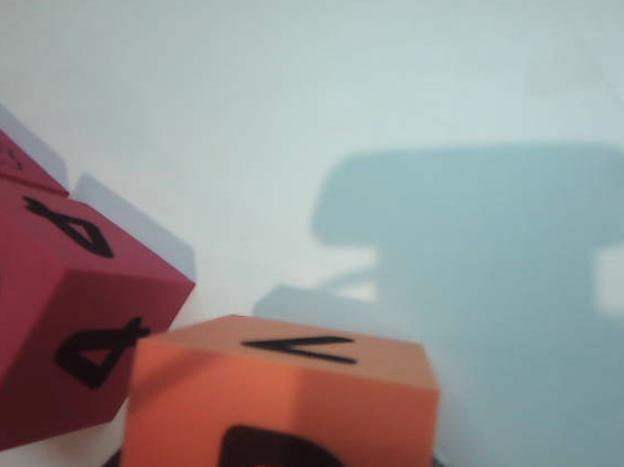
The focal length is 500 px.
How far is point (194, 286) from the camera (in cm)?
15.7
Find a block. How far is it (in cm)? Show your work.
Position in the image: (267, 417)
Edge pixels: (128, 416), (435, 416)
Apparent size = 435 - 128 = 307 px
True size ≈ 5.0 cm
Depth = focal length * true size / apparent size = 500 * 5.0 / 307 = 8.1 cm
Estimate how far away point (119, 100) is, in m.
0.17
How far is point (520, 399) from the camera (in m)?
0.12
